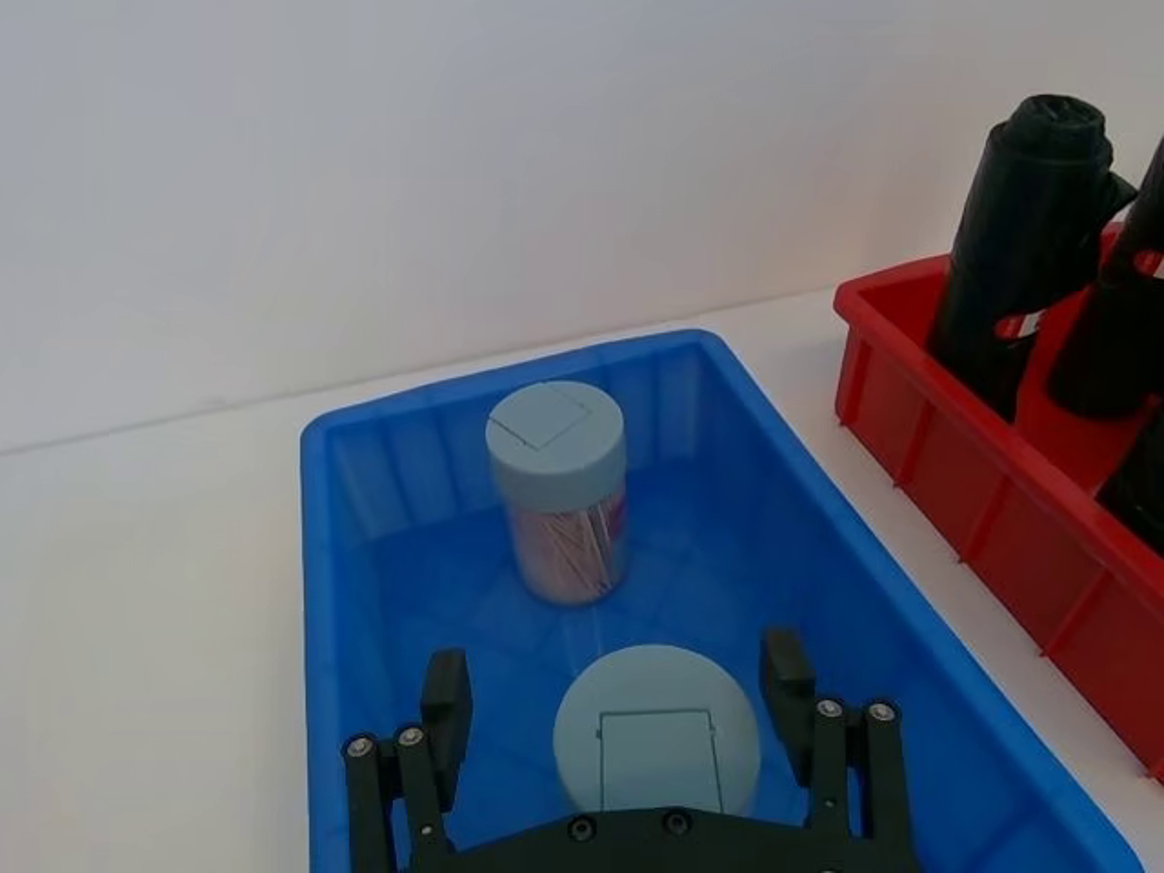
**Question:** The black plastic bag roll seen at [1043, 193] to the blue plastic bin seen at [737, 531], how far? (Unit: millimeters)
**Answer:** 166

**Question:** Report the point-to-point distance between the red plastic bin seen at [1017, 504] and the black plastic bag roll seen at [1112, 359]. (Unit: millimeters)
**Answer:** 123

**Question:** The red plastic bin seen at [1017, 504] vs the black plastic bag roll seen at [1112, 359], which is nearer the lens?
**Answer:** red plastic bin

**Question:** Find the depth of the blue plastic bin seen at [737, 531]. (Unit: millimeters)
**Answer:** 307

